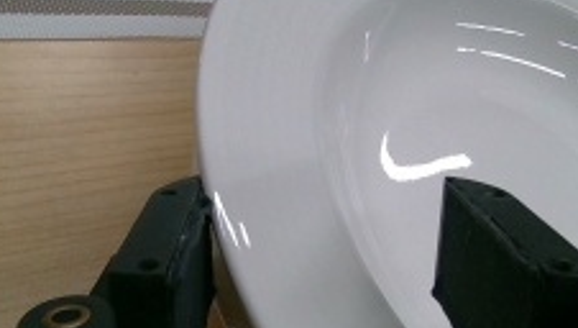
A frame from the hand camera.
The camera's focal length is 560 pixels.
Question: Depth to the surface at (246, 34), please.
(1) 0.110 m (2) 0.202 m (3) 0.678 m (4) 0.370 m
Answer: 1

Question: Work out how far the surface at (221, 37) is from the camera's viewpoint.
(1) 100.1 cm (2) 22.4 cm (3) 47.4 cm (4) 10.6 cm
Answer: 4

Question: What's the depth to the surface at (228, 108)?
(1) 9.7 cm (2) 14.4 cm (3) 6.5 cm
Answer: 1

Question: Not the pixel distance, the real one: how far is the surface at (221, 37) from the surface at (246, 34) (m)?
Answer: 0.006 m.

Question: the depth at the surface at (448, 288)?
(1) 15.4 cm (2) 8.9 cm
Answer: 2

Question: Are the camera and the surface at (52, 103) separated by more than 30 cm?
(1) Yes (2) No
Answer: 2

